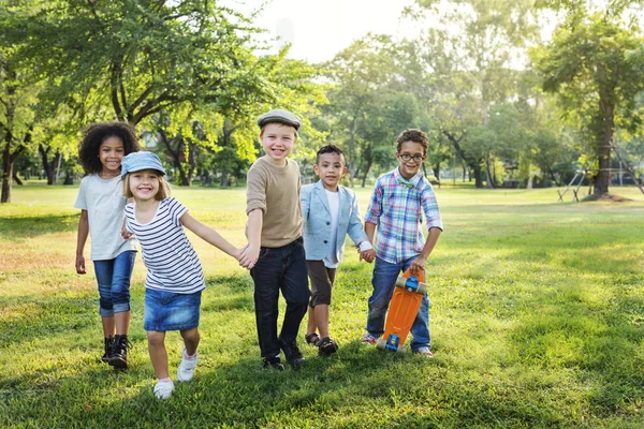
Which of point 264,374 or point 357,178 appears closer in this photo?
point 264,374

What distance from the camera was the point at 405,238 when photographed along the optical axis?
4.36 m

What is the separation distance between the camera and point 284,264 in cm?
394

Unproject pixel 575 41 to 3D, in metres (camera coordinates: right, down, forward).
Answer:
(11.13, -7.60, 23.98)

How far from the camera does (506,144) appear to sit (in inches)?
1720

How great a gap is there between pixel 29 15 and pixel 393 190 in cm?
1382

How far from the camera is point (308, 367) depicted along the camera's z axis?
3.98 metres

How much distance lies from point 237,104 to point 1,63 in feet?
25.9

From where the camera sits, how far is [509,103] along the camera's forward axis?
46500 mm

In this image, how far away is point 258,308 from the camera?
13.0 ft

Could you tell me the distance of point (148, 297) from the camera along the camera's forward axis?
3504 mm

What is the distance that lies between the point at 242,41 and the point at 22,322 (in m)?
10.5

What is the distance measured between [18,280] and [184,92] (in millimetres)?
7558

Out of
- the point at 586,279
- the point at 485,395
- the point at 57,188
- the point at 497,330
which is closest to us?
the point at 485,395

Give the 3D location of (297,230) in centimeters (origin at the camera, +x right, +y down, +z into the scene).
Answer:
(-18, 11, 401)

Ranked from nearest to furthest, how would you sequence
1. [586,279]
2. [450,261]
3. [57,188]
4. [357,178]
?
[586,279] < [450,261] < [57,188] < [357,178]

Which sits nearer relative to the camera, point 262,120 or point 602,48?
point 262,120

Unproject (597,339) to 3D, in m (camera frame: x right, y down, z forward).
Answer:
(2.24, 1.02, 4.45)

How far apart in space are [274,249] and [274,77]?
1136 cm

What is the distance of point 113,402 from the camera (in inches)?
133

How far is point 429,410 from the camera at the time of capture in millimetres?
3240

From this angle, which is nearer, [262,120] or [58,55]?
[262,120]

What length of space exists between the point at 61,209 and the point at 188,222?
19.1 metres
